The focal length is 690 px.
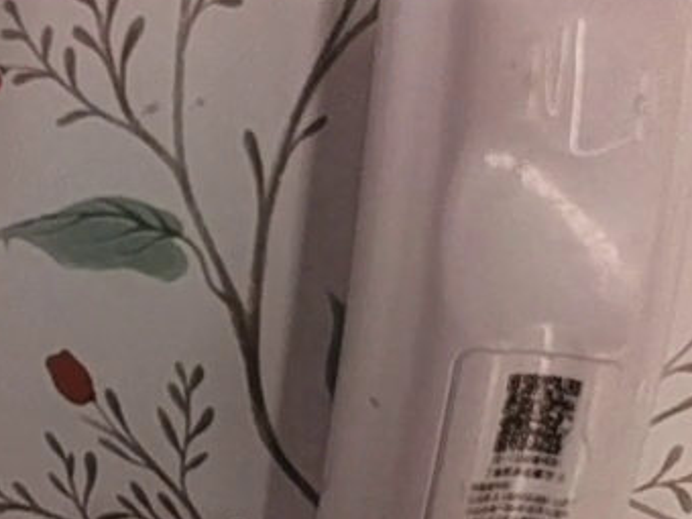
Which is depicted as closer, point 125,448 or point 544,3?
point 544,3

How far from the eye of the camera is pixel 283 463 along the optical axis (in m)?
0.108

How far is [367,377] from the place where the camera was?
0.091 meters

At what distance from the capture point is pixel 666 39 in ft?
0.284

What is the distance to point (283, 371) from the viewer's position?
0.349 feet

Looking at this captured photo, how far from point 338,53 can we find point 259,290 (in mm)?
38

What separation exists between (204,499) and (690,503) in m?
0.092

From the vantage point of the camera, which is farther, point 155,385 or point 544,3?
point 155,385

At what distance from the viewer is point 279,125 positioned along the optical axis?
102 mm

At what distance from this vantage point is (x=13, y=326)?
0.101 m

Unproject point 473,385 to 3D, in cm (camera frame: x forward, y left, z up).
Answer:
(8.6, -1.6, -1.6)

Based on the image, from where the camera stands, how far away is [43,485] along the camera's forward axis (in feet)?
0.342

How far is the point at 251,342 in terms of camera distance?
0.105 m

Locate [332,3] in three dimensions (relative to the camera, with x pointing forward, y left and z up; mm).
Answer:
(101, 1, 39)

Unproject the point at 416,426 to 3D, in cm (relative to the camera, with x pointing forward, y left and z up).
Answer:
(8.8, -0.9, -2.1)

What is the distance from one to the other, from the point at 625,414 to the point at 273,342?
0.053 metres

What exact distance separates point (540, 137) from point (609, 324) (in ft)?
0.085

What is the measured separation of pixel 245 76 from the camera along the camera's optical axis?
101 mm

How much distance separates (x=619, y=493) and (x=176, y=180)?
8.1 cm
